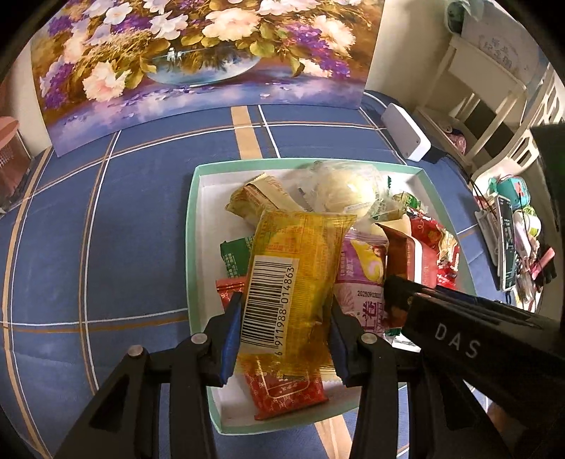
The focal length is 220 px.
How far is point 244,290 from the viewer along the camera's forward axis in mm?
106

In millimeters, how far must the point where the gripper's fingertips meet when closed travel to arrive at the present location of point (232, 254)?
54

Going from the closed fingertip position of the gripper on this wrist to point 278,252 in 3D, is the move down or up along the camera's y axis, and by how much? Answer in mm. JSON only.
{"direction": "up", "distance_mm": 30}

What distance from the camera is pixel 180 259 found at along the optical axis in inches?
7.16

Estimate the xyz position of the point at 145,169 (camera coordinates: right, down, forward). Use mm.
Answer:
(-169, -90, 220)

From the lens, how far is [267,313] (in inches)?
3.80

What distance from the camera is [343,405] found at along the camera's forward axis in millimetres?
130

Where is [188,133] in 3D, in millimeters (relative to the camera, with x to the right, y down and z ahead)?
(-129, -151, 254)

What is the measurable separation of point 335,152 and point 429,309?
25.5 centimetres

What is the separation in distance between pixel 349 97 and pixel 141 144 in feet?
1.172

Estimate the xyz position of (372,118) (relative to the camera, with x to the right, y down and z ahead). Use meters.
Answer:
(0.171, -0.234, 0.337)

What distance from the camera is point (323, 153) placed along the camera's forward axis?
0.872 feet

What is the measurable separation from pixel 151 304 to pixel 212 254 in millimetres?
73

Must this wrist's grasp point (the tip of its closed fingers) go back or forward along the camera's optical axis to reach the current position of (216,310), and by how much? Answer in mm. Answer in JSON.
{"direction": "forward", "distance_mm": 35}

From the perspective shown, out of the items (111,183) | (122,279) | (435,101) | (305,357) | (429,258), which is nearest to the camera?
(305,357)

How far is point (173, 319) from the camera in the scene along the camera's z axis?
0.159 metres

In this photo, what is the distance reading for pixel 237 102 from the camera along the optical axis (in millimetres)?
288

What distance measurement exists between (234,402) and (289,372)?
0.088 meters

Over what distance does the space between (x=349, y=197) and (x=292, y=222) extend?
87 millimetres

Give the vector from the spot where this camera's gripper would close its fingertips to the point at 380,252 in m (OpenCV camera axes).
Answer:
(0.072, -0.027, 0.016)

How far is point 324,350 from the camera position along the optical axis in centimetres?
9.4

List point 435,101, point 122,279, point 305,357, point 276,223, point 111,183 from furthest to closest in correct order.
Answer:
point 435,101 > point 111,183 > point 122,279 > point 276,223 > point 305,357

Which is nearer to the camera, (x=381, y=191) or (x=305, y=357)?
(x=305, y=357)

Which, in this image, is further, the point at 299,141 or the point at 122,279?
the point at 299,141

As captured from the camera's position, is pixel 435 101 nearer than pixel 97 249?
No

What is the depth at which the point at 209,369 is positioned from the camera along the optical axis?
0.205 ft
